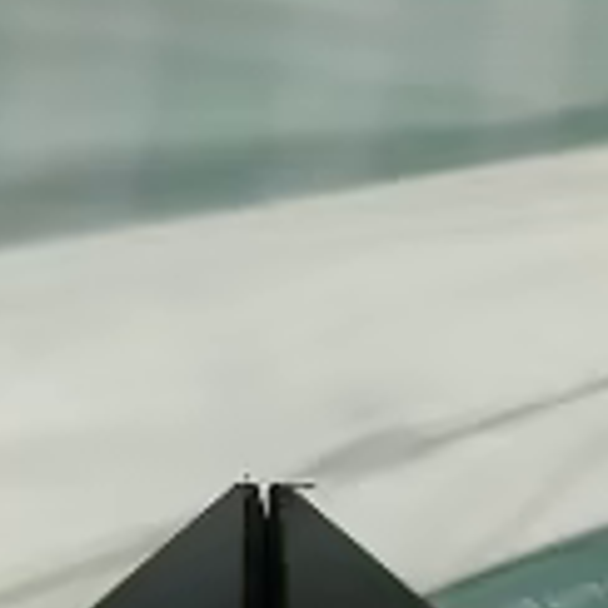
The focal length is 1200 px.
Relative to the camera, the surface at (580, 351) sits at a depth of 40.5 centimetres.
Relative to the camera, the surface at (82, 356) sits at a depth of 28.0 centimetres.
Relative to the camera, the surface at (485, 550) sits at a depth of 38.6 centimetres.
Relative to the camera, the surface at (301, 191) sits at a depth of 31.8 centimetres.
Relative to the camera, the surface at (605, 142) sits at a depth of 40.0 centimetres.
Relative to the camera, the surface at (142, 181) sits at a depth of 28.6 centimetres.
